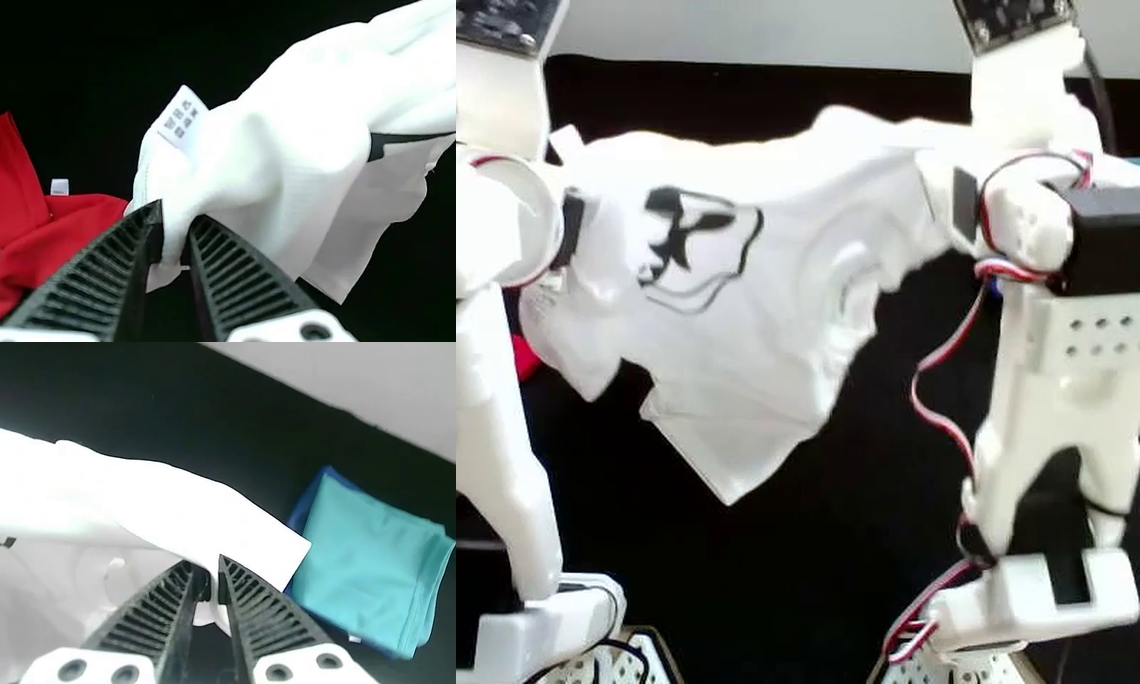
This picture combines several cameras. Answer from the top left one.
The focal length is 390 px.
Query: Depth of the spot at pixel [375, 338] from the viewer?
Result: 31.7 cm.
Query: The spot at pixel [365, 314] is how far from the camera?
Result: 32.4 cm.
Query: Which one is more in the foreground, the spot at pixel [440, 227] or the spot at pixel [316, 321]?
Result: The spot at pixel [316, 321].
Query: Report the point-to-point distance between the spot at pixel [76, 304] and the spot at pixel [375, 338].
Result: 29.2 cm.
Query: If you stretched a string from the spot at pixel [316, 321] straight to the spot at pixel [79, 324], how long would it be?
Result: 4.8 cm.
Query: Is the spot at pixel [79, 324] farther from the camera than the spot at pixel [435, 284]? Write 1 for yes and 0 for no.
Result: 0
Query: What's the distance to the spot at pixel [76, 304] from the camera position?
Result: 8.7 cm.
